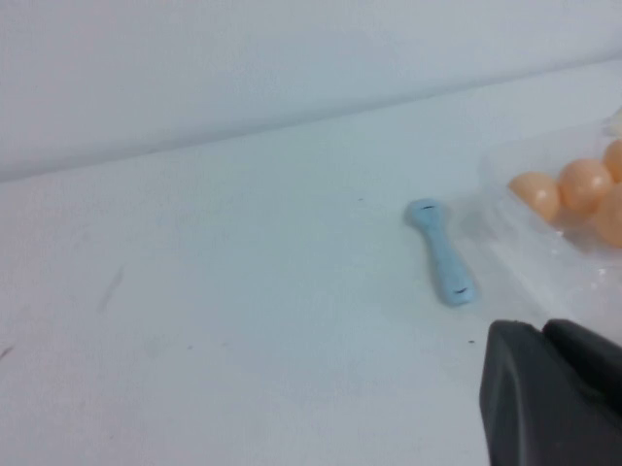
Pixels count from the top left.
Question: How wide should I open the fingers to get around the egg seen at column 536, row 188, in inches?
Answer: Approximately 1.1 in

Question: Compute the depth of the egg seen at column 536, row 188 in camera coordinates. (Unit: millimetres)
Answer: Approximately 461 mm

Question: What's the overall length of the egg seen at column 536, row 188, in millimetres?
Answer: Approximately 42 mm

